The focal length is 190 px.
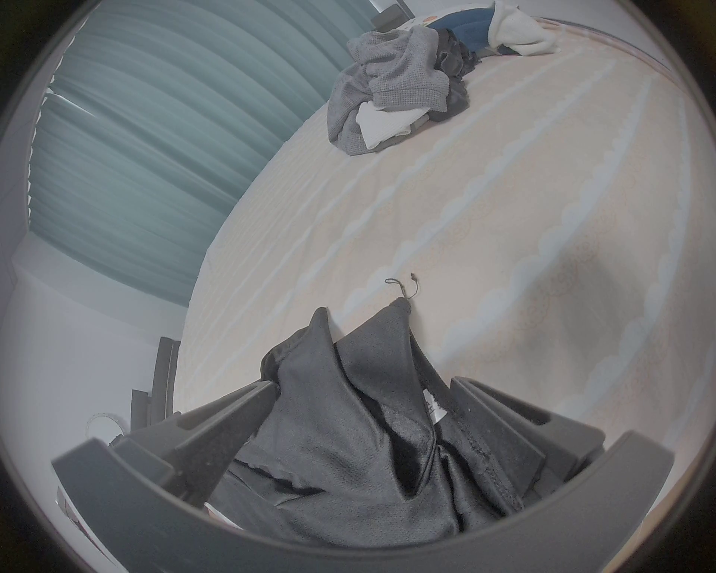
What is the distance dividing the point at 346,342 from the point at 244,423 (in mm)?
97

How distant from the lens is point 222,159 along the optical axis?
3.362ft

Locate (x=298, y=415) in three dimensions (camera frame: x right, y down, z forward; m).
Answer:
(-0.054, 0.120, 0.155)

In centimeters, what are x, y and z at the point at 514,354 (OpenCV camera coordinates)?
(9.0, 3.8, 8.7)

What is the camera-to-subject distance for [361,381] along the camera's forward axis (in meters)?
0.129

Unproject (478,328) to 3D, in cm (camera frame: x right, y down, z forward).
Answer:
(7.5, 2.6, 10.5)

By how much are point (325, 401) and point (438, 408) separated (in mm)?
89

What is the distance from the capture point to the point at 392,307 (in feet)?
0.446

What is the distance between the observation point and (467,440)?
0.080 metres

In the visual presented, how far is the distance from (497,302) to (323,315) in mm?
141

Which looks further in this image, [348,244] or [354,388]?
[348,244]

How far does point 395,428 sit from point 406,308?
0.080 metres

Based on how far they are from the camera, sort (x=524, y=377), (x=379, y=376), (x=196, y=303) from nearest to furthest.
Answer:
(x=524, y=377), (x=379, y=376), (x=196, y=303)

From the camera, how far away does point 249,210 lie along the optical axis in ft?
2.141

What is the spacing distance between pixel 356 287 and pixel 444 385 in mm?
108

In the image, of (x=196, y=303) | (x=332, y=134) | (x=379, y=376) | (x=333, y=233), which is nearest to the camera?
(x=379, y=376)

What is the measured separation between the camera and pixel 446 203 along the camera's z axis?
14.9 cm

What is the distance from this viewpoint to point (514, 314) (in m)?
0.095

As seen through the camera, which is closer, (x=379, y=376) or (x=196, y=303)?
(x=379, y=376)

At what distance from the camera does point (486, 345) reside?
9.9 cm

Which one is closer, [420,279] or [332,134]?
[420,279]

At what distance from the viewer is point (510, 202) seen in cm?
11.4

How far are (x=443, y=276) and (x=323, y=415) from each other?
0.469 ft
